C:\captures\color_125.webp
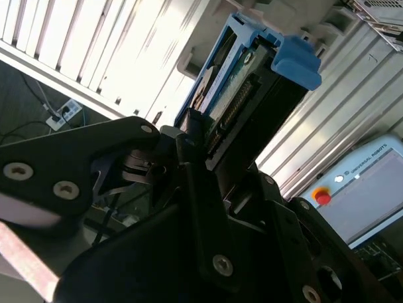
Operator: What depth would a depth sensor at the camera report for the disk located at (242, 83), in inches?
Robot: about 4.5 in
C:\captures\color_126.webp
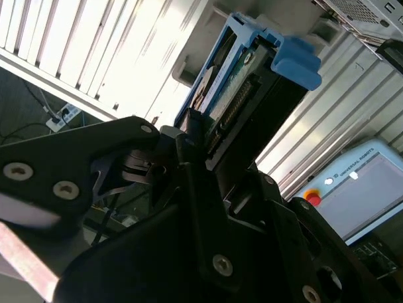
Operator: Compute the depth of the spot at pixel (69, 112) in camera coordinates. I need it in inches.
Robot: about 55.8 in
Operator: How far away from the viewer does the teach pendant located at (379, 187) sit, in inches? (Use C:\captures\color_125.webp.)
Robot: about 21.8 in
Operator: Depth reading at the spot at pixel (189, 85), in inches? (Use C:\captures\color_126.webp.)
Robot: about 19.1 in
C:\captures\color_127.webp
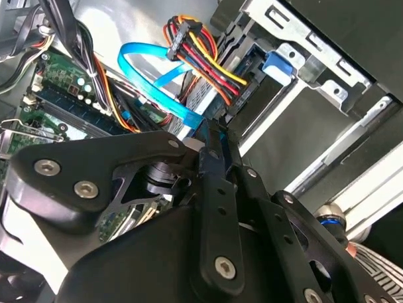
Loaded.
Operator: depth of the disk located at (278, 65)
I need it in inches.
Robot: about 5.7 in
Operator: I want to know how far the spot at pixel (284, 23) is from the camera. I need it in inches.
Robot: about 4.9 in
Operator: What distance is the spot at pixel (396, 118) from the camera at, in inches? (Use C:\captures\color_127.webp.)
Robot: about 5.7 in
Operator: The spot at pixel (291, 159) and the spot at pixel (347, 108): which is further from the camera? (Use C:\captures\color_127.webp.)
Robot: the spot at pixel (291, 159)
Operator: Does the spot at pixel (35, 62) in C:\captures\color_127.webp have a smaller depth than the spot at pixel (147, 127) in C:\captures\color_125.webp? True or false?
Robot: false
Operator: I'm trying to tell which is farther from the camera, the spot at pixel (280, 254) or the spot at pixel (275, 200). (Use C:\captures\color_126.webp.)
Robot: the spot at pixel (275, 200)
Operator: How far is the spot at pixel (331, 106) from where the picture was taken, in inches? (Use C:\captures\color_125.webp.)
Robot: about 19.6 in
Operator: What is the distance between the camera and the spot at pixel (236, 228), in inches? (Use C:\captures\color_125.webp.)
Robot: about 3.5 in
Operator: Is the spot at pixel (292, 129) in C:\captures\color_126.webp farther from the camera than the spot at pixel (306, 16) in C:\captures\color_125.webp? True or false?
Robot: true
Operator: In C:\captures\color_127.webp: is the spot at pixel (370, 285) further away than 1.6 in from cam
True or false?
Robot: true
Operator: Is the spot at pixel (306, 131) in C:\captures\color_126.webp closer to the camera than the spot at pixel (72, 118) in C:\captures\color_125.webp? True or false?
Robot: true
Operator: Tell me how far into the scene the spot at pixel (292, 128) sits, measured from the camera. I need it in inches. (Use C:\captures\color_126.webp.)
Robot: about 21.3 in
